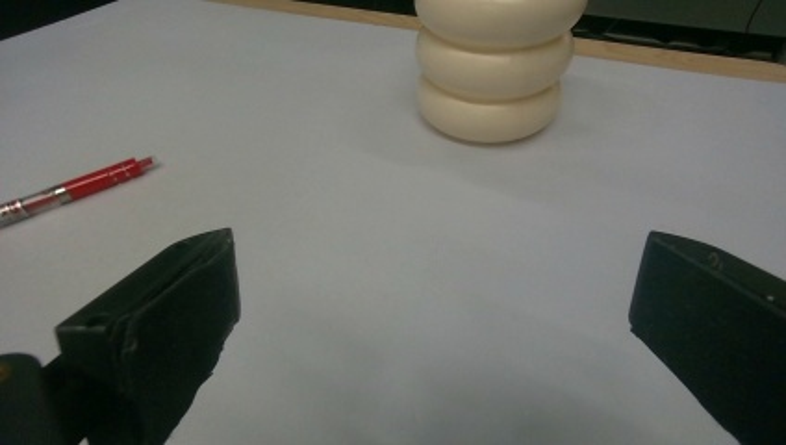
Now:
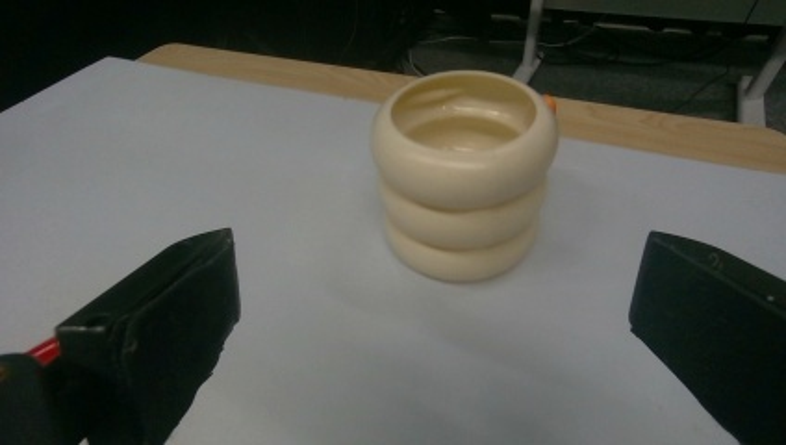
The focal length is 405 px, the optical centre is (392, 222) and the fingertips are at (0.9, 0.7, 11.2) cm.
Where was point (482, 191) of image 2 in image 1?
[513, 27]
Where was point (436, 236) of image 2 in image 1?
[467, 83]
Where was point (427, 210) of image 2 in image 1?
[459, 51]
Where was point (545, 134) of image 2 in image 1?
out of view
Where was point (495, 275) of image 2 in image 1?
[520, 139]
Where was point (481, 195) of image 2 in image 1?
[511, 31]
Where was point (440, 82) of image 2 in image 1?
out of view
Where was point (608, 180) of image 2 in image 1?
[625, 85]
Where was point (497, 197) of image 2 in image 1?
[528, 36]
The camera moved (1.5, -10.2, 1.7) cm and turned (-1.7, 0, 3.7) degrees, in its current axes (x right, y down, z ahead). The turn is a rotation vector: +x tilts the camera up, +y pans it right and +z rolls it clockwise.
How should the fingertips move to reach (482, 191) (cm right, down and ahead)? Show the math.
Same point in image 1: (513, 27)
Lens distortion: small
Without the rotation = (513, 27) rotated by (1.7, 0, -3.7) degrees = (501, 4)
Disparity in y = 4 − 191 = -187 px
Pixels from centre = 4 − 222 = -218 px
Depth = (focal length × move down − pixels from centre × move ahead) / disparity = (405 × (-10.2) − (-218) × 1.7) / (-187) = (-4131 − (-370.6)) / (-187) = -3760.4 / (-187) = 20.1 cm
Right of the camera = (x − centre x) × depth / focal length = (482 − 392) × 20.1 / 405 = 4.5 cm
Down from the camera = (y − centre y) × depth / focal length = (191 − 222) × 20.1 / 405 = -1.5 cm
Offset = (right, down, depth) − fingertips = (4.5, -1.5, 20.1) − (0.9, 0.7, 11.2) = (3.6, -2.2, 8.9) cm
Would closing now pinch that exact spot? no
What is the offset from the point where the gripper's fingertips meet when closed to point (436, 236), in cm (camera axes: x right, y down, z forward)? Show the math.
Same point in image 1: (467, 83)
Lens distortion: small
Without the rotation = (467, 83) rotated by (1.7, 0, -3.7) degrees = (458, 65)
Disparity in y = 65 − 236 = -171 px
Pixels from centre = 65 − 222 = -157 px
Depth = (focal length × move down − pixels from centre × move ahead) / disparity = (405 × (-10.2) − (-157) × 1.7) / (-171) = (-4131 − (-266.9)) / (-171) = -3864.1 / (-171) = 22.6 cm
Right of the camera = (x − centre x) × depth / focal length = (436 − 392) × 22.6 / 405 = 2.5 cm
Down from the camera = (y − centre y) × depth / focal length = (236 − 222) × 22.6 / 405 = 0.8 cm
Offset = (right, down, depth) − fingertips = (2.5, 0.8, 22.6) − (0.9, 0.7, 11.2) = (1.6, 0.1, 11.4) cm
Would closing now pinch that exact spot? no
